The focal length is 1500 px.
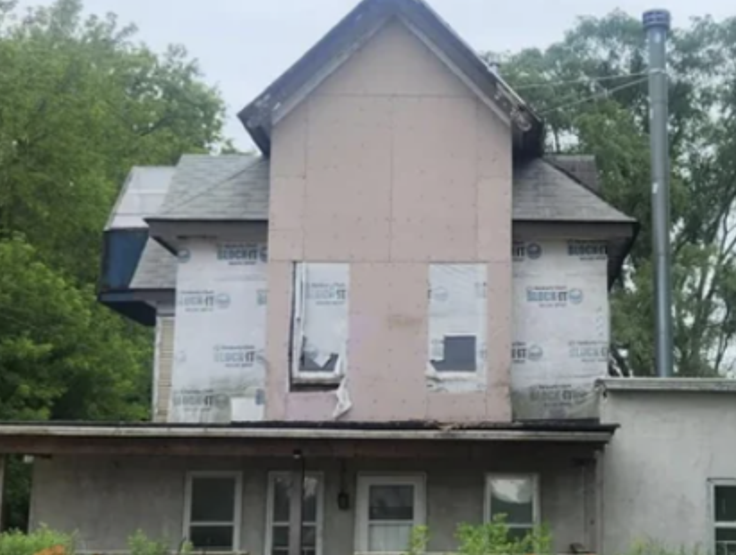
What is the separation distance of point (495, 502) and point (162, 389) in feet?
25.3

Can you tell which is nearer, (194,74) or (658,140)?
(658,140)

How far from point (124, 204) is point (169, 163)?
1558cm

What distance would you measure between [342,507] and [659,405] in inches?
197

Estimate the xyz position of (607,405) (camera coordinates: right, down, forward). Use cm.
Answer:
(348, 185, 2169)

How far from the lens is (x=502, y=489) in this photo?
22.5 m

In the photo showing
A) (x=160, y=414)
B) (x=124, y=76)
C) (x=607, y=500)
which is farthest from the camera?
(x=124, y=76)

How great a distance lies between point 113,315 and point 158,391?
1451cm

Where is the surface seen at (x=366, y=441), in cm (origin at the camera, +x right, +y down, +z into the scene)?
(-1, 227, 2103)

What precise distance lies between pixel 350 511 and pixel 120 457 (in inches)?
137

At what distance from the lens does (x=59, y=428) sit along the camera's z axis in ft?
68.8

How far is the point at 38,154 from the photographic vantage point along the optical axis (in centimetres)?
4083

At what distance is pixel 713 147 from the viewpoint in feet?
145

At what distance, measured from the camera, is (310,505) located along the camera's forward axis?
75.4 ft

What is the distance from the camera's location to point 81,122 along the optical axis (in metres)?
41.1

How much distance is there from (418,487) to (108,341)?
18.2m

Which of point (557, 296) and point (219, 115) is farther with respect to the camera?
point (219, 115)

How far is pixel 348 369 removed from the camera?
24513 millimetres

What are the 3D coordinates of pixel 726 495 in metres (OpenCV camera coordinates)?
(5.17, 3.13, 21.54)

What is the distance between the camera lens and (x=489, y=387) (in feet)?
80.1

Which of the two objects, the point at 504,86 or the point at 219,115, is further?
the point at 219,115

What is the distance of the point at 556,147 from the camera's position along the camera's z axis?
4461cm

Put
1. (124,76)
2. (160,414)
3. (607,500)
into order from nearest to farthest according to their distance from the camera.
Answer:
(607,500), (160,414), (124,76)
